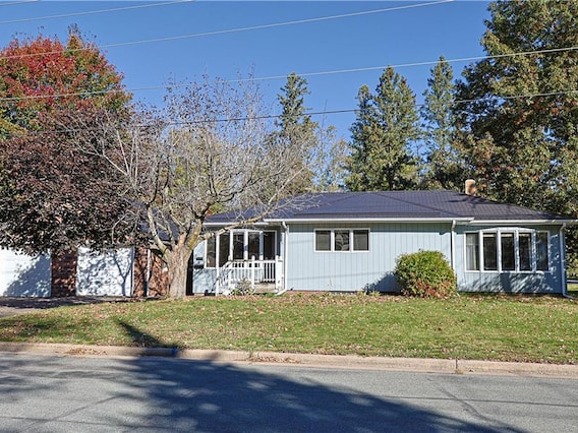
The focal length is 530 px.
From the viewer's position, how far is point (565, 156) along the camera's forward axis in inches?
966

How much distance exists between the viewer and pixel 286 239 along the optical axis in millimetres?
20344

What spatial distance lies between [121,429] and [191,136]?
12570 mm

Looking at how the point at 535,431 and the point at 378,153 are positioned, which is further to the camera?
the point at 378,153

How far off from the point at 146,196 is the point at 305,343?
26.0 feet

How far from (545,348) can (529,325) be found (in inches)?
90.4

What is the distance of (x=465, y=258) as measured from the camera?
2015 centimetres

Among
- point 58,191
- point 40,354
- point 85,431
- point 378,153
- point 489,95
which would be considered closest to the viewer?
point 85,431

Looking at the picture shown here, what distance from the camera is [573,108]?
25570 millimetres

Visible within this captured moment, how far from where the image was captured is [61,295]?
71.9ft

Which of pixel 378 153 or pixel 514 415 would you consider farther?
pixel 378 153

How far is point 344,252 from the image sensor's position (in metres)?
20.0

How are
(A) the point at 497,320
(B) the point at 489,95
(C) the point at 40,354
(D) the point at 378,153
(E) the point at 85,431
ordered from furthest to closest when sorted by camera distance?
(D) the point at 378,153 > (B) the point at 489,95 > (A) the point at 497,320 > (C) the point at 40,354 > (E) the point at 85,431

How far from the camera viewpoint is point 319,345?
9.77m

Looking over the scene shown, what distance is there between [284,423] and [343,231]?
591 inches

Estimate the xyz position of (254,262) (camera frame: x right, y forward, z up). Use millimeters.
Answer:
(-1283, 19761, -1742)

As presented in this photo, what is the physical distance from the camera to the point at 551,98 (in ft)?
84.7

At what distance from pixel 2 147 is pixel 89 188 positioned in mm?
2894

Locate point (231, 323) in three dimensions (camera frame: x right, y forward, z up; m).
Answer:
(-1.30, 11.90, -2.43)

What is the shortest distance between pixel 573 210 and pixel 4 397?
74.5ft

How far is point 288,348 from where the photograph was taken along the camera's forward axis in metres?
9.57

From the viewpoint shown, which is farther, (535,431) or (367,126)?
(367,126)

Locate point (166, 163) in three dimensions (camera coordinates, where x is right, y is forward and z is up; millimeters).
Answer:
(-3727, 15954, 1624)
